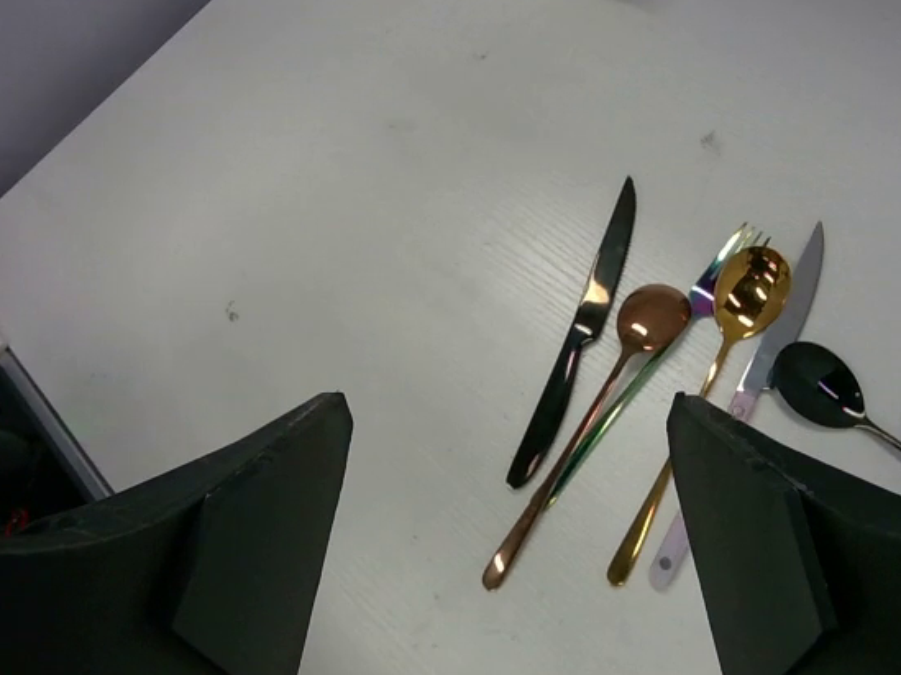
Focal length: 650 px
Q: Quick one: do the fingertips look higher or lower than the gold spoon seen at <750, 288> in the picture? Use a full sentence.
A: The fingertips are lower in the picture.
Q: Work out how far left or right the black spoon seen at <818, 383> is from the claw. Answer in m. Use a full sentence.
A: The lateral move that lines the hand up with the black spoon seen at <818, 383> is 0.167 m to the right.
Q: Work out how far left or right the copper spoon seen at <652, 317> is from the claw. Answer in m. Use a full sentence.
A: The lateral move that lines the hand up with the copper spoon seen at <652, 317> is 0.086 m to the right.
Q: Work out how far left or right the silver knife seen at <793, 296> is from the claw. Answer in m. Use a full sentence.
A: The lateral move that lines the hand up with the silver knife seen at <793, 296> is 0.168 m to the right.
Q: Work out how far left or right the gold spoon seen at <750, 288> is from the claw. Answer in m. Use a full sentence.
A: The lateral move that lines the hand up with the gold spoon seen at <750, 288> is 0.138 m to the right.
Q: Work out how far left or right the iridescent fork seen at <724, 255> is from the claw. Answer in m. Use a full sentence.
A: The lateral move that lines the hand up with the iridescent fork seen at <724, 255> is 0.134 m to the right.
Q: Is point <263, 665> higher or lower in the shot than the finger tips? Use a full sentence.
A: In the shot, point <263, 665> appears lower than the finger tips.
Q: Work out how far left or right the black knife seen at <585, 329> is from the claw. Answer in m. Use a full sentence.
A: The lateral move that lines the hand up with the black knife seen at <585, 329> is 0.048 m to the right.
